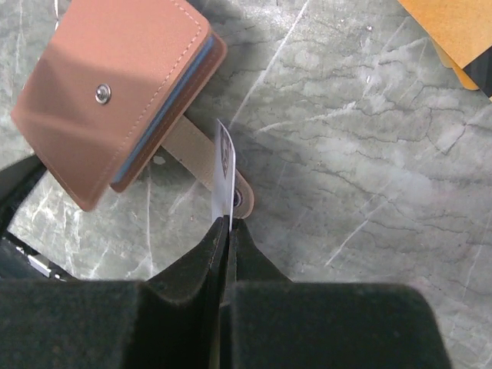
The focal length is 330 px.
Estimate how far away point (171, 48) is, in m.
0.13
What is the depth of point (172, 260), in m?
0.21
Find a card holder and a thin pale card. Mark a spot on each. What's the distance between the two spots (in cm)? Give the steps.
Card holder: at (135, 53), depth ≈ 13.9 cm
Thin pale card: at (225, 154), depth ≈ 14.9 cm
Offset across the image ≈ 5.6 cm
Depth offset = 14.9 - 13.9 = 1.0 cm
Straight-line distance = √(offset across the image² + depth offset²) = √(5.6² + 1.0²) = 5.7 cm
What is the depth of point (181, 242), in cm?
20.2
